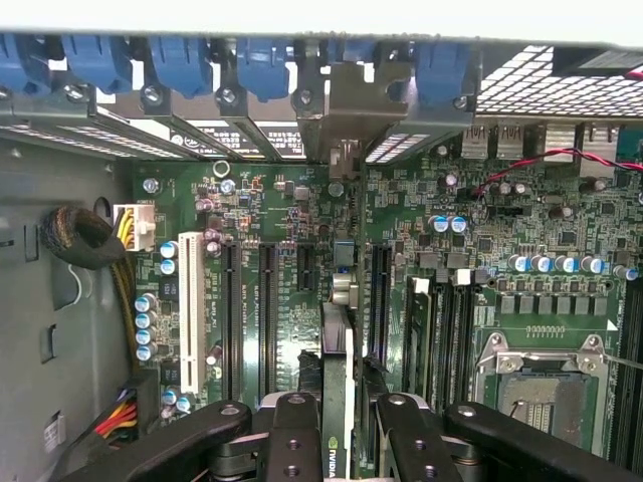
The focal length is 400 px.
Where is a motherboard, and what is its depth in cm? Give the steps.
Pixel: (480, 295)
Edges: (137, 324), (625, 298)
Size in pixels = √((625 - 137)² + (324 - 298)²) = 489 px
Physical size ≈ 27.1 cm
Depth = focal length × physical size / size in pixels = 400 × 27.1 / 489 = 22.2 cm
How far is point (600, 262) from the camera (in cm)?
20.9
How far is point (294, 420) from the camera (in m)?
0.10
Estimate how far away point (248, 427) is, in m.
0.10
